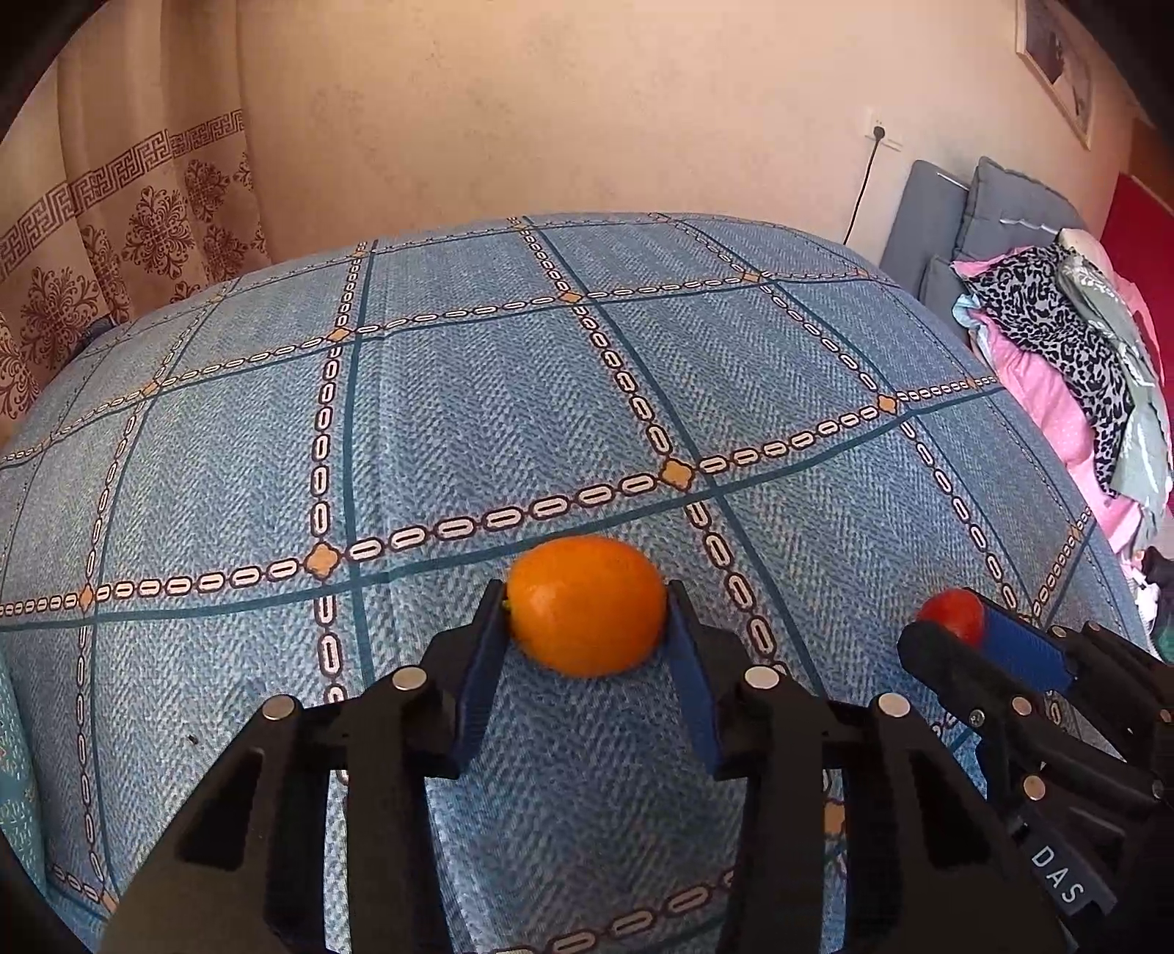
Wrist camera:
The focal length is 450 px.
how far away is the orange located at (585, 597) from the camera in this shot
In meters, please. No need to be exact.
approx. 0.10 meters
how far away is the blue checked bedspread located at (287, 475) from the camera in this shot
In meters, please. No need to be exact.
approx. 0.14 meters
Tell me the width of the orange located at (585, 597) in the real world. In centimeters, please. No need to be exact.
approx. 4 centimeters
